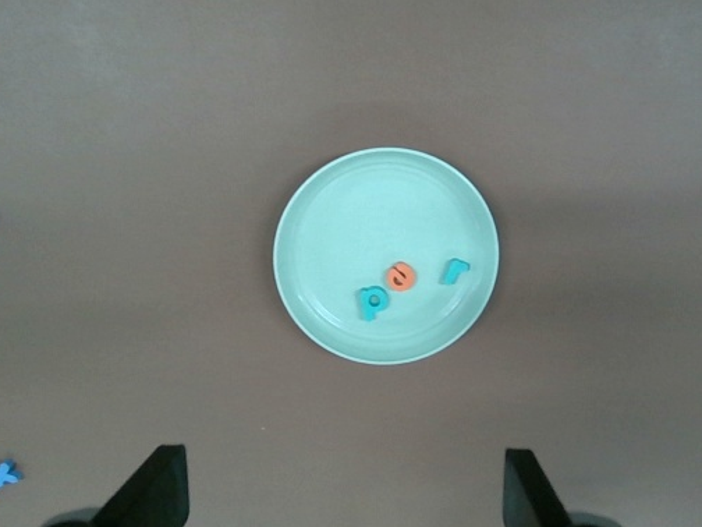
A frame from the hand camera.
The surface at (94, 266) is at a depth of 50.4 cm.
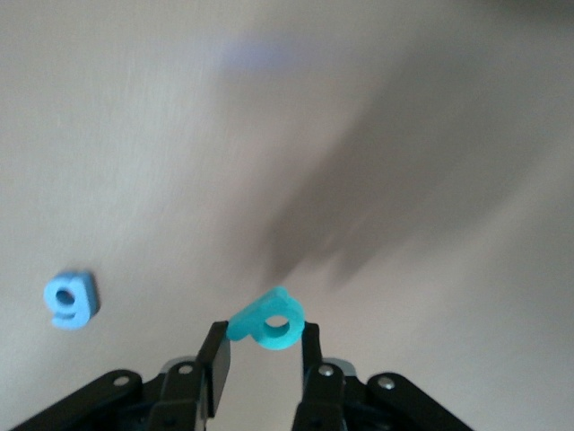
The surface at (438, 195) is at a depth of 19.1 cm.
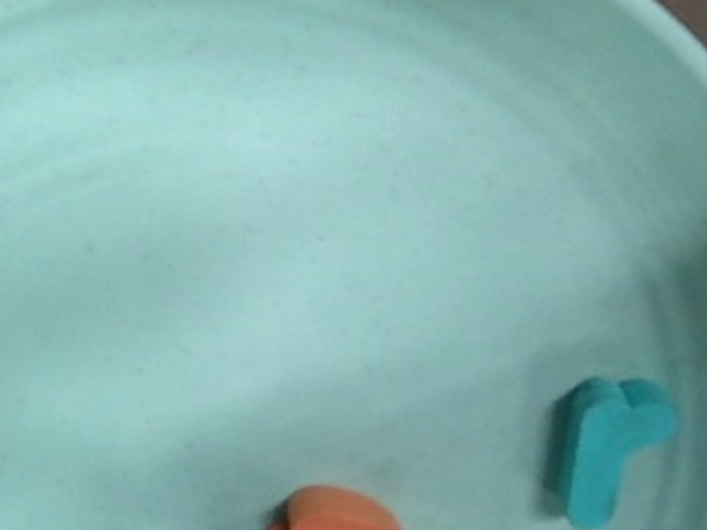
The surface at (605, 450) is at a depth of 15.6 cm.
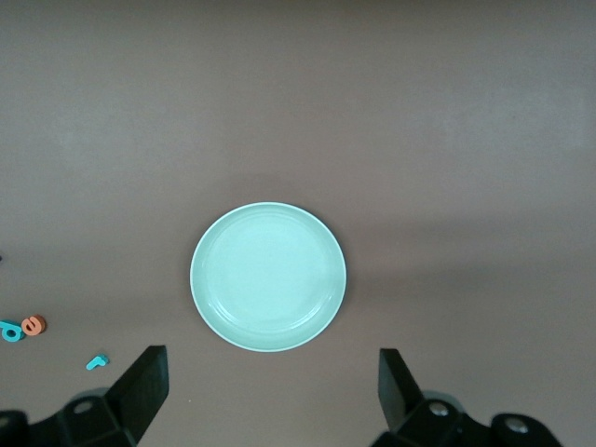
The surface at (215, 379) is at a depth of 50.2 cm.
